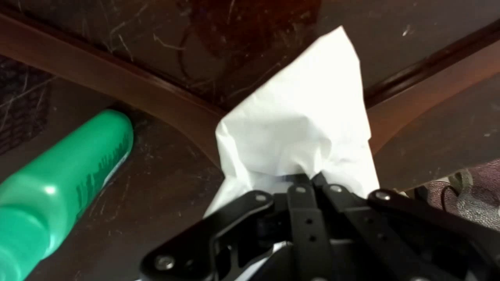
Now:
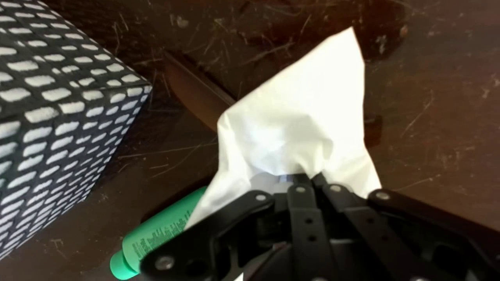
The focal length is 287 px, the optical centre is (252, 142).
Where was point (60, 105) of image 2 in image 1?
out of view
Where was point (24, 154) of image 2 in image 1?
out of view
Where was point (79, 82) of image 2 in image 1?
out of view
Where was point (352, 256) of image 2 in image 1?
on the gripper
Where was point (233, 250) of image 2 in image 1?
on the gripper
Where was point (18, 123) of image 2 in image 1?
out of view
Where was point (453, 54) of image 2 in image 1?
out of view
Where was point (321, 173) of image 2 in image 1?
moved
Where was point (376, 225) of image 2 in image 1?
on the gripper
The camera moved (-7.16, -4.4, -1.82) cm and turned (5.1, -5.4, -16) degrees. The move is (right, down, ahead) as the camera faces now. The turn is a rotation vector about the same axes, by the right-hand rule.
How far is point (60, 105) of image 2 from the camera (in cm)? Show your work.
Match in image 1: out of view, so can't triangulate
Depth ≈ 11.3 cm
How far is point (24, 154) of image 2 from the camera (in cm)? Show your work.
Match in image 1: out of view, so can't triangulate
Depth ≈ 10.7 cm
